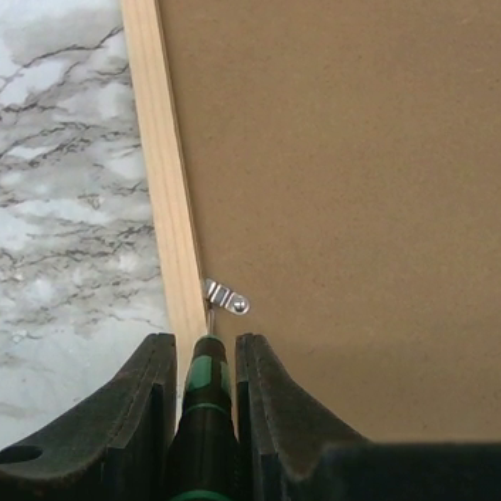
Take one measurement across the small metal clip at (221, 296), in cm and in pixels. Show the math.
Real size ≈ 2.0 cm
Edges: (204, 288), (247, 310)
Size in the image = sqrt((247 - 204)^2 + (310 - 288)^2) = 48 px
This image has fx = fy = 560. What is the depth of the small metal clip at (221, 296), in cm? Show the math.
Distance = focal length * real size / size in the image = 560 * 2.0 / 48 = 23.3 cm
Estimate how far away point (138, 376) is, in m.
0.108
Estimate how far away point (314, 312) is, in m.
0.224
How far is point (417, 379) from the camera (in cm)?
21.9
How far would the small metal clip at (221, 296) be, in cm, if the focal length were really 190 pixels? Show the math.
Distance = focal length * real size / size in the image = 190 * 2.0 / 48 = 7.9 cm
